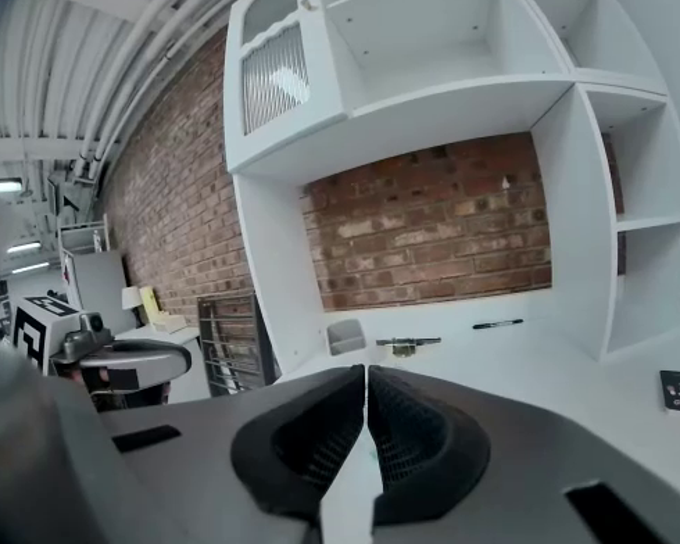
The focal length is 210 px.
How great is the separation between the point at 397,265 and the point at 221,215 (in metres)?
0.837

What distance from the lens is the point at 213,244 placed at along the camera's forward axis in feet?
3.266

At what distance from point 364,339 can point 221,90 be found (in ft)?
4.302

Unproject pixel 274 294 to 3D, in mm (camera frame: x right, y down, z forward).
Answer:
(-164, 57, 519)

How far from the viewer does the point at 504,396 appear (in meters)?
0.259

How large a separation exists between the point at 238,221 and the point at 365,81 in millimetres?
739

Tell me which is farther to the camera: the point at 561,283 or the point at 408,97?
the point at 561,283

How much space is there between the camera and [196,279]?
1120 millimetres

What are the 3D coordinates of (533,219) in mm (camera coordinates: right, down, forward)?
(553, -150, 446)

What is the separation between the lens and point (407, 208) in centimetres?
59.5

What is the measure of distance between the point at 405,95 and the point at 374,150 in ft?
0.662

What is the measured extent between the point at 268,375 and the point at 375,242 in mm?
655

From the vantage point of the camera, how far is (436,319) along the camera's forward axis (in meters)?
0.541

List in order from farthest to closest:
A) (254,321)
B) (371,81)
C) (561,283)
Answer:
(254,321), (371,81), (561,283)

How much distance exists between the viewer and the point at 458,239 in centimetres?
55.2

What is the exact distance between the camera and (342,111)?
0.301 meters

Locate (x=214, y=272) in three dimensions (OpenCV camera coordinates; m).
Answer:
(-0.653, 0.006, 1.031)

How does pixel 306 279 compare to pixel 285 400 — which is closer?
pixel 285 400

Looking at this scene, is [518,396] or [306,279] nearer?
[518,396]

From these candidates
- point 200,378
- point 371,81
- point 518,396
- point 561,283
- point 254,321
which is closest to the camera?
point 518,396

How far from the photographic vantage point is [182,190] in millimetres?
1044

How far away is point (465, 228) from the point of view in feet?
1.762

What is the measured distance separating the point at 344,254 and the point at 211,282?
792 millimetres
